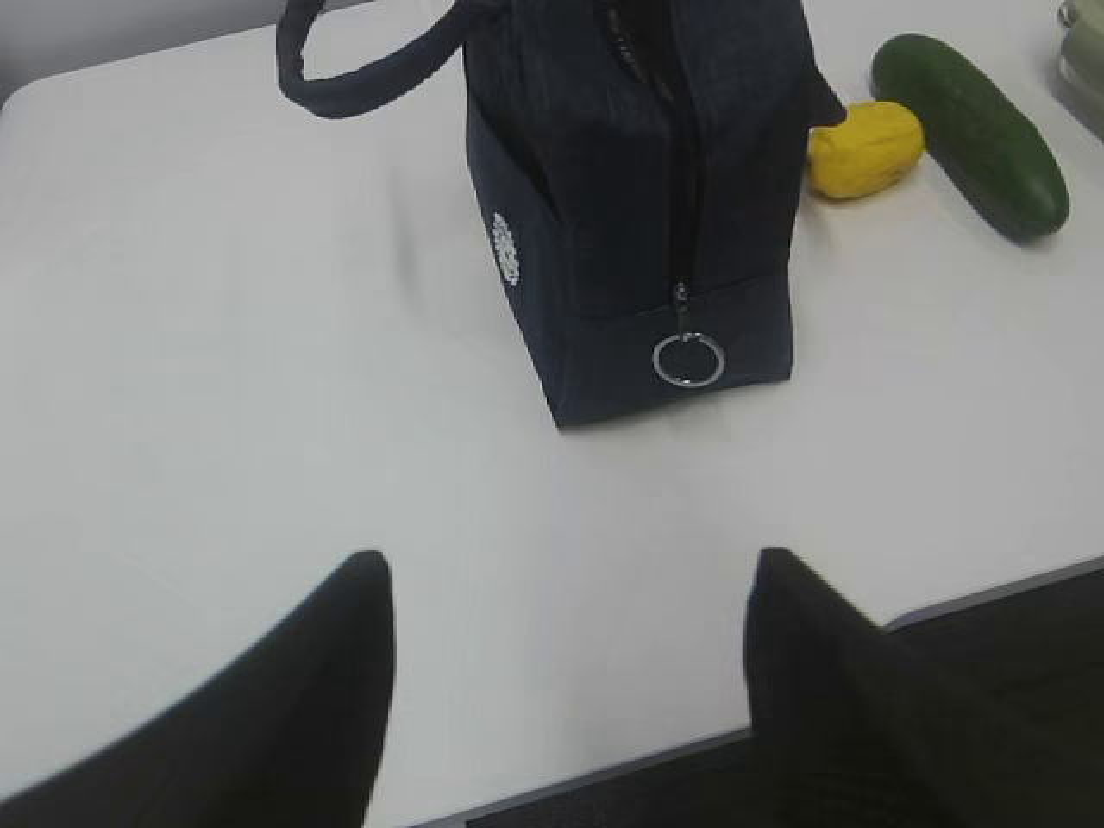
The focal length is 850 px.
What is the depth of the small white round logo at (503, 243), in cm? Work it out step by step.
Actual span ≈ 3.6 cm
Edge pixels: (496, 212), (514, 284)
Span in pixels = √((514 − 496)² + (284 − 212)²) = 74 px
Distance from the camera = focal length × actual span / span in pixels = 850 × 3.6 / 74 = 41.4 cm
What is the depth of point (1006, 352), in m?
0.414
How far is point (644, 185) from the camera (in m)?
0.318
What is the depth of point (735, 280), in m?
0.363
